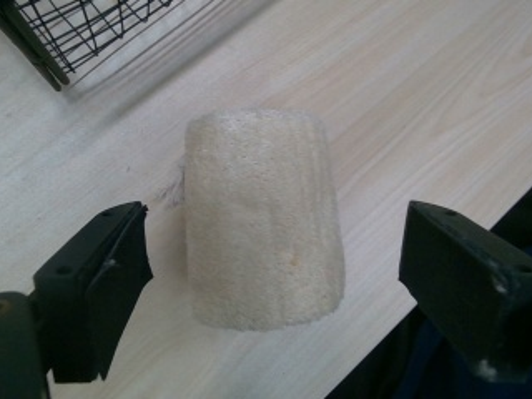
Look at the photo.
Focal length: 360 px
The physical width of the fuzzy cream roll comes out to 0.056 m.
